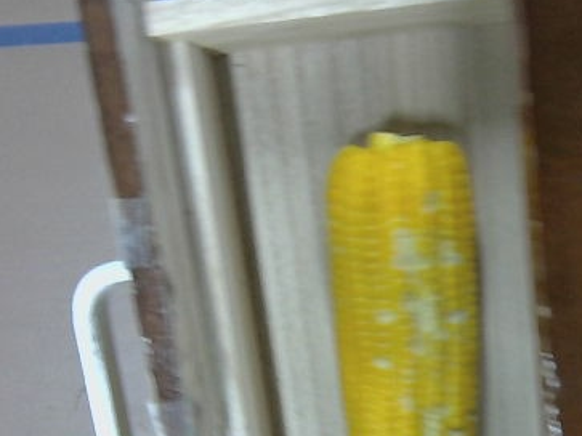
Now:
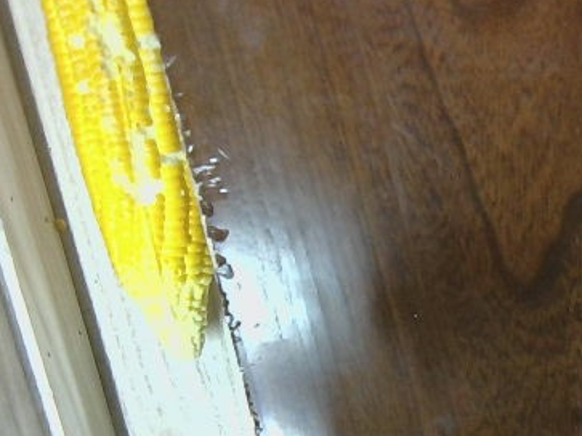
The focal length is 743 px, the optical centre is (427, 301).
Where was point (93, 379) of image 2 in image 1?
out of view
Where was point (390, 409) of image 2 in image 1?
out of view
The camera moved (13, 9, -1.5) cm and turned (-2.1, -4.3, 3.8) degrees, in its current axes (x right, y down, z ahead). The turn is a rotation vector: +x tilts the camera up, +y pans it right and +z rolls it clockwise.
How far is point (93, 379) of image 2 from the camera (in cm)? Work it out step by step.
Match in image 1: out of view, so can't triangulate
Depth: about 33.8 cm
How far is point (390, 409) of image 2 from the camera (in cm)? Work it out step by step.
Match in image 1: out of view, so can't triangulate
Depth: about 25.3 cm
